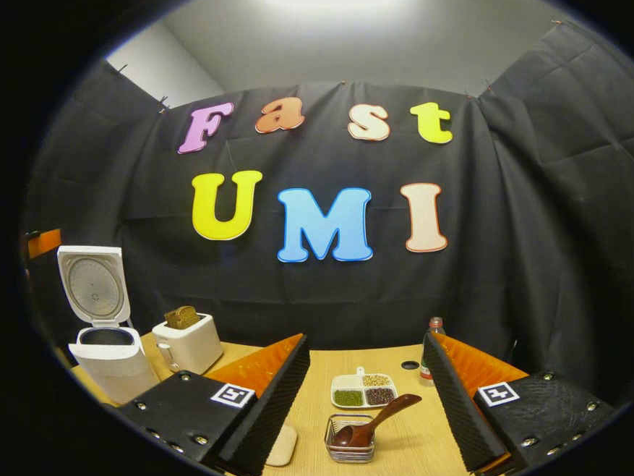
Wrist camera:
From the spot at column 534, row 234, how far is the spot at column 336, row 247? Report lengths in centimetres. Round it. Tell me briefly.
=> Straight line: 72 centimetres.
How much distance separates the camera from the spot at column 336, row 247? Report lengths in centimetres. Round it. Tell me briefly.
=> 84 centimetres from the camera.
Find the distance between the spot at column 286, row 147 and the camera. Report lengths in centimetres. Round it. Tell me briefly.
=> I'd estimate 92 centimetres.
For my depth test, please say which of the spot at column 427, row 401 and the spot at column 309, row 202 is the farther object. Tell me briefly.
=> Probably the spot at column 309, row 202.
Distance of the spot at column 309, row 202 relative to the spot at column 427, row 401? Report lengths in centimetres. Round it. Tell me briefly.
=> Straight line: 81 centimetres.
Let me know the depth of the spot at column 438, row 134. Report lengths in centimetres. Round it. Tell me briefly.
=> 86 centimetres.
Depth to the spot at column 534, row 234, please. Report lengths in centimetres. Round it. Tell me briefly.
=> Estimated at 52 centimetres.
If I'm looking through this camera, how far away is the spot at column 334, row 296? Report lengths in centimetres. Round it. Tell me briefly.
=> Estimated at 82 centimetres.
